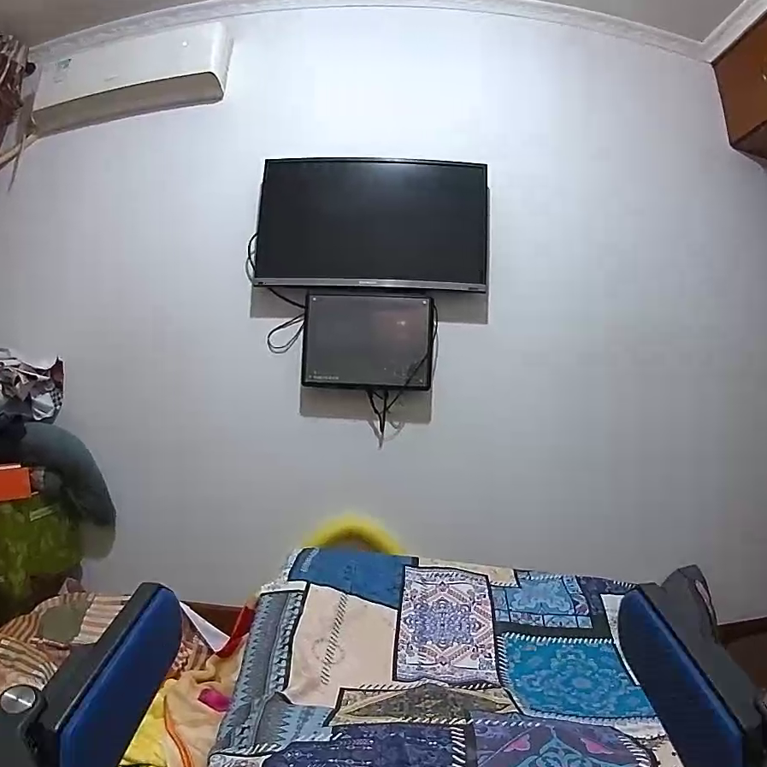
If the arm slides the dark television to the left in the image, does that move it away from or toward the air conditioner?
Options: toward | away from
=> toward
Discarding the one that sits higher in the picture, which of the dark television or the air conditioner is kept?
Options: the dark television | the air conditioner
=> the dark television
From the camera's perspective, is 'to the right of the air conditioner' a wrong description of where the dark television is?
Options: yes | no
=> no
